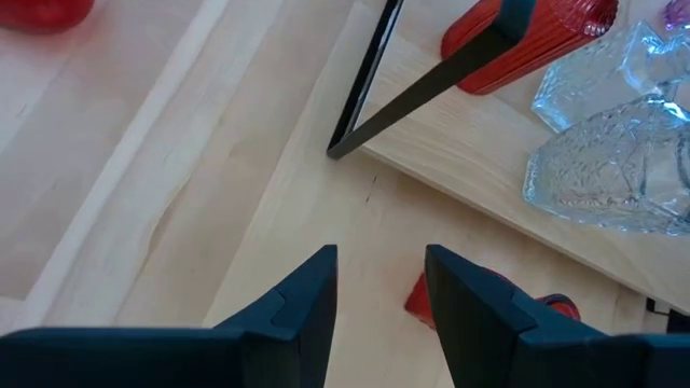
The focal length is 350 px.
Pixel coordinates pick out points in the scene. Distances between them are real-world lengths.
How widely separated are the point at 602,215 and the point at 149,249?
0.290 metres

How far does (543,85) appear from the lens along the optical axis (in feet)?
0.951

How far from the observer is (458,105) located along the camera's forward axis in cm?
25.9

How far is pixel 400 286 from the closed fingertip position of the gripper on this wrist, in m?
0.180

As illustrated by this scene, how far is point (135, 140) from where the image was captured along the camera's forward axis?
0.222m

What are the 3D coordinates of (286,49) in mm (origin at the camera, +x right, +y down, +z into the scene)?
(-47, -113, 264)

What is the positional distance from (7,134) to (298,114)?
173 millimetres

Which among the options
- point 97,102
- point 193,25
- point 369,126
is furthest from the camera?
point 193,25

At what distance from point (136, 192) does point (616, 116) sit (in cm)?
30.2

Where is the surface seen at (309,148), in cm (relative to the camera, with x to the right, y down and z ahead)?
(-2.9, -3.7, 26.3)

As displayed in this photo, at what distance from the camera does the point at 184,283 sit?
0.225 m

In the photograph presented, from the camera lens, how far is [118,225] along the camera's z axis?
0.705 feet

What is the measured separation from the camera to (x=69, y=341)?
0.115 feet

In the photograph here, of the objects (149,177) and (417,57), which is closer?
(149,177)

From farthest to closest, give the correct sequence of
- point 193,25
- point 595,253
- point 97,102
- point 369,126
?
point 595,253 > point 193,25 > point 97,102 > point 369,126

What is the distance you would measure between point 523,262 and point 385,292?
0.478 ft

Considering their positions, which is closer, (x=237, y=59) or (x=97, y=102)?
(x=97, y=102)

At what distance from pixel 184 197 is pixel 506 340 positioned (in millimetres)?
218

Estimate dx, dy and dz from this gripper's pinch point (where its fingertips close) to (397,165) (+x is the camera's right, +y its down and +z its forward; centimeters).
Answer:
(2.4, -4.1, 13.1)

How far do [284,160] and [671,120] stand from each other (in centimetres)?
23.1

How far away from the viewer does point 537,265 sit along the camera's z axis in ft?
1.090

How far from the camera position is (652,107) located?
0.195 metres

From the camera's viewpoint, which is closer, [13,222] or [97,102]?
[13,222]

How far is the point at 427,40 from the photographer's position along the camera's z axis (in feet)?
0.834

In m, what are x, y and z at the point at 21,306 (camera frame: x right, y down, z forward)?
(-0.184, 0.061, 0.195)

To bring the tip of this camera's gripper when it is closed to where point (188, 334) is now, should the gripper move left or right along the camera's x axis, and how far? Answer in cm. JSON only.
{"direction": "left", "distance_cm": 2.6}

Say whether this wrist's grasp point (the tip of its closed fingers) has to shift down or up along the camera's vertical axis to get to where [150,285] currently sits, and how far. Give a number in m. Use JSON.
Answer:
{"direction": "down", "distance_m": 0.036}
